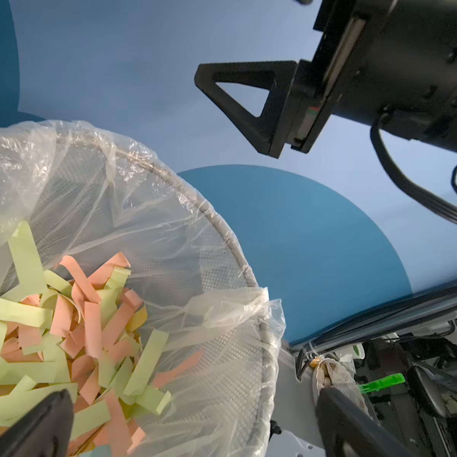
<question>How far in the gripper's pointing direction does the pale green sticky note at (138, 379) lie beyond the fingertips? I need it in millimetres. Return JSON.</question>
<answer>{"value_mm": 122}</answer>
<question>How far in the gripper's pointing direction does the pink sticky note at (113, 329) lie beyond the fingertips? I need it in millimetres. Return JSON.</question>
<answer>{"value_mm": 162}</answer>
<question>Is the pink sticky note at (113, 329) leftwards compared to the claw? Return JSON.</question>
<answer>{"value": true}</answer>
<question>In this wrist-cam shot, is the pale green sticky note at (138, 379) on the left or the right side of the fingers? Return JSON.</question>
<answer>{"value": "left"}</answer>
